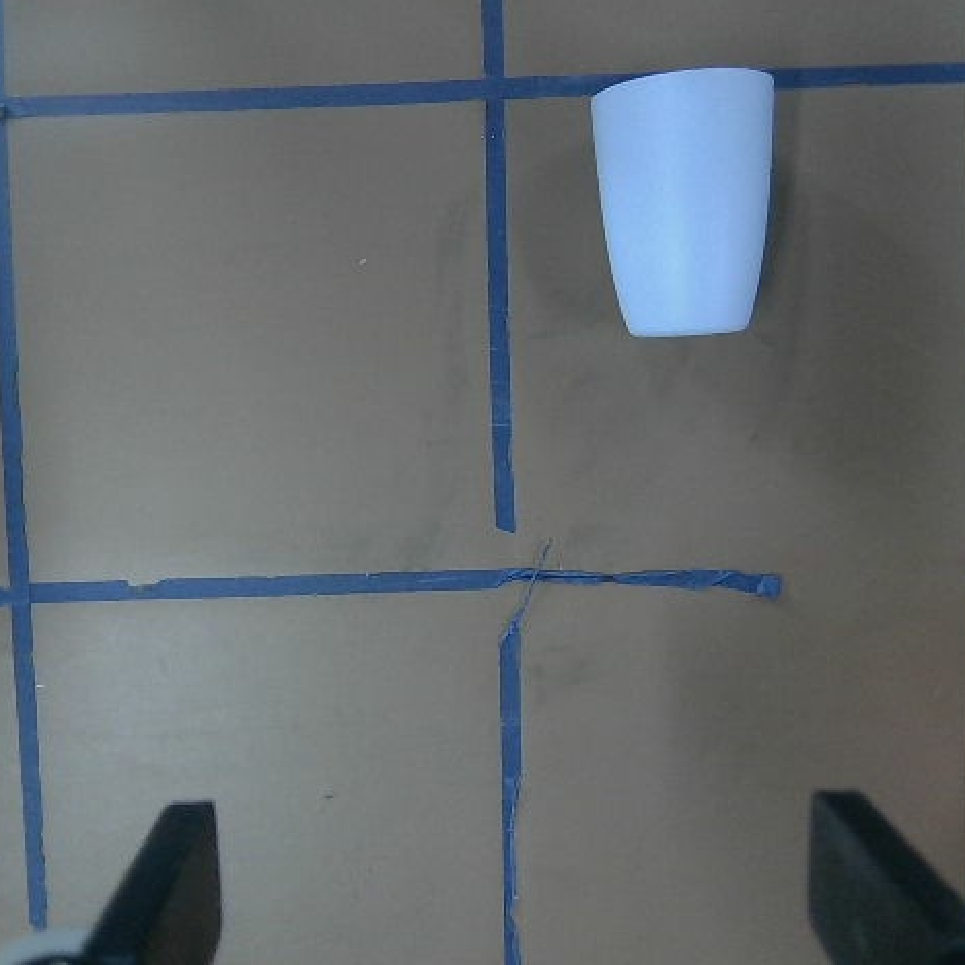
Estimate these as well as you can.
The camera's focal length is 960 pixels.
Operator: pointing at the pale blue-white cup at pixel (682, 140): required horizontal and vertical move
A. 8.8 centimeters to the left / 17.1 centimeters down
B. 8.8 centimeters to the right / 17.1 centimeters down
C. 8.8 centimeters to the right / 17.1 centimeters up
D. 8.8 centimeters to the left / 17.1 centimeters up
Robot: C
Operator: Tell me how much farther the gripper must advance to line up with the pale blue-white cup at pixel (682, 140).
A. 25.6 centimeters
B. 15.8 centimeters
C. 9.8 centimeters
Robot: A
